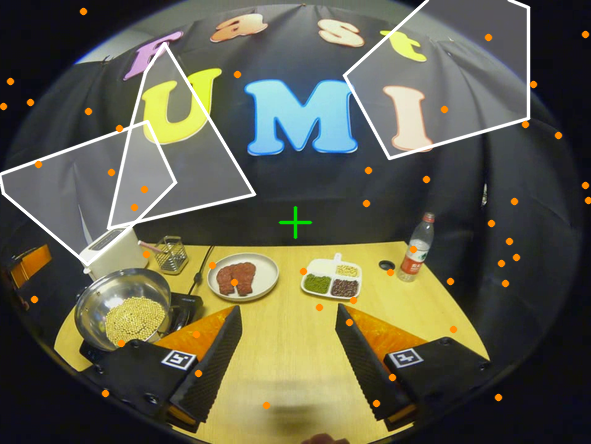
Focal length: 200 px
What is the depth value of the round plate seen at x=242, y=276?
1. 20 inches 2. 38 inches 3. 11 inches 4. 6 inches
1. 20 inches
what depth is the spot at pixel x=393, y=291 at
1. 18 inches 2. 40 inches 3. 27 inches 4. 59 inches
1. 18 inches
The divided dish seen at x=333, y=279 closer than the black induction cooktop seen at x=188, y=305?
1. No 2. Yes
1. No
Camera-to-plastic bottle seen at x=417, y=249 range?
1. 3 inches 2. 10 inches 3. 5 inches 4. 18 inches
4. 18 inches
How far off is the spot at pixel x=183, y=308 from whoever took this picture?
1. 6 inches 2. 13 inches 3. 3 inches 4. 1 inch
2. 13 inches
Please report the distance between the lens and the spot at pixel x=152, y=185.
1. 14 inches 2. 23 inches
2. 23 inches
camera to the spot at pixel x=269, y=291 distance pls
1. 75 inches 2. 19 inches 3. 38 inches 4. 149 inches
2. 19 inches
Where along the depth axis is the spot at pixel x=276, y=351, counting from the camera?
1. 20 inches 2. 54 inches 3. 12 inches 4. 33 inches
3. 12 inches
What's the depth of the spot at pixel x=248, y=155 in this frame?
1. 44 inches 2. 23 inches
2. 23 inches
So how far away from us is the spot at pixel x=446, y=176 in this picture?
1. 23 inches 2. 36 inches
1. 23 inches
